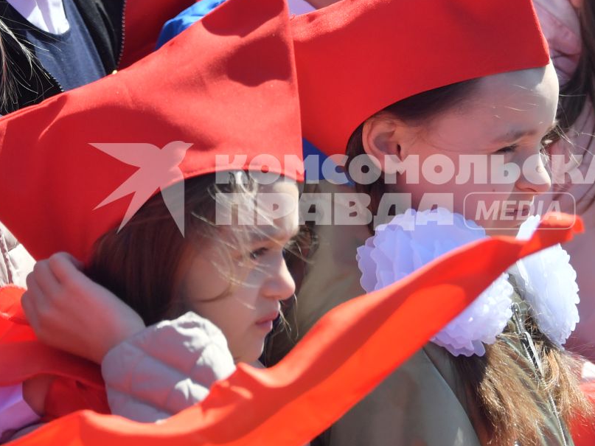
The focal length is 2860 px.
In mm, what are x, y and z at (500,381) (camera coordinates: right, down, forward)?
(313, 244, 4391)

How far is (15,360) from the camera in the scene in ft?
12.0

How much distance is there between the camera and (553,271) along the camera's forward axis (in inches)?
181

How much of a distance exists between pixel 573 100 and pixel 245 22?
75.2 inches

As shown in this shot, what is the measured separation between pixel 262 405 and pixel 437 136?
1.41 metres

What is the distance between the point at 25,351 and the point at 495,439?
91 centimetres

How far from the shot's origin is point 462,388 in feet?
14.2

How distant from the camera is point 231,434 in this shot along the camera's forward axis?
3140 millimetres

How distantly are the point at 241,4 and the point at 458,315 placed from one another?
0.52 meters

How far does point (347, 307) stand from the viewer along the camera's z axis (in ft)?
11.0

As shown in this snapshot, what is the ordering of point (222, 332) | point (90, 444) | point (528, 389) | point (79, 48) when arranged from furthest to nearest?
point (79, 48)
point (528, 389)
point (222, 332)
point (90, 444)

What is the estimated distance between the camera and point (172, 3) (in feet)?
20.0

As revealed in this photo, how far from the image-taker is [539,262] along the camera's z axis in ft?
15.1

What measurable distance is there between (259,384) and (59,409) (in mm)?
609

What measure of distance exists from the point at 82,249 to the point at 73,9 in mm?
1850

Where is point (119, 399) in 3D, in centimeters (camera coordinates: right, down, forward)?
(-22, 22, 351)

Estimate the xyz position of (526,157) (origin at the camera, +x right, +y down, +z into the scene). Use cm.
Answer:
(37, -11, 457)

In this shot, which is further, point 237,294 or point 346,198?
point 346,198

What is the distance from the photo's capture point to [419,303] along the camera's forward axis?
337 centimetres

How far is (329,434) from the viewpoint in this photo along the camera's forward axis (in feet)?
14.0

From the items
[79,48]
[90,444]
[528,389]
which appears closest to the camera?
[90,444]
